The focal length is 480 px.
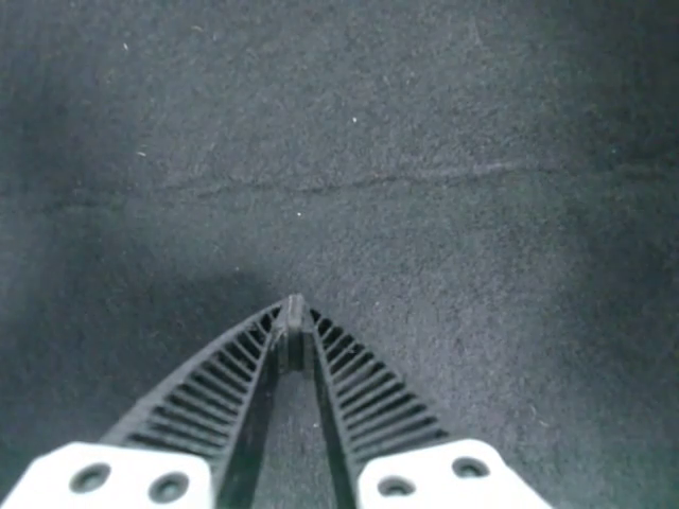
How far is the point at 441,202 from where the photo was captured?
150mm

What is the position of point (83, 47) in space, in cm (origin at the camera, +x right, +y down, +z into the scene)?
(-8.5, -6.9, 16.7)

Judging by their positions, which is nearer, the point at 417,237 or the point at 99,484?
the point at 99,484

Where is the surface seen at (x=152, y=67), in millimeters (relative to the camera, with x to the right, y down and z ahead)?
(-60, -61, 163)

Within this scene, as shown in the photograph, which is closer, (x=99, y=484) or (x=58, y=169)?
(x=99, y=484)

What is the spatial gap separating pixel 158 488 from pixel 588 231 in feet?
0.438

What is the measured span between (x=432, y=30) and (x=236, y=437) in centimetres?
13.9

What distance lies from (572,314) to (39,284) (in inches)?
6.43

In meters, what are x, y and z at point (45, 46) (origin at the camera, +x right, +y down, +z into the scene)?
(-0.099, -0.070, 0.168)

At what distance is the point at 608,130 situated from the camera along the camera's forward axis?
0.151m

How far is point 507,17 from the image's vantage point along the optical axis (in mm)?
159

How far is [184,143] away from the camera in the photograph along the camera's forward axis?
0.518 feet

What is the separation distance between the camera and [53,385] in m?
0.147

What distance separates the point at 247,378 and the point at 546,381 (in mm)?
90

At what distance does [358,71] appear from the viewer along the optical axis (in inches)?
6.25

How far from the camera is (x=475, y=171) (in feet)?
0.495

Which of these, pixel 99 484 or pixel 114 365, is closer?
pixel 99 484

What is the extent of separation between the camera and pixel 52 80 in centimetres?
16.5

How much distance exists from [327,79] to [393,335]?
8.5 cm

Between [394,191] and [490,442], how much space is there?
0.257ft

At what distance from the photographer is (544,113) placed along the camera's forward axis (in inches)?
6.01
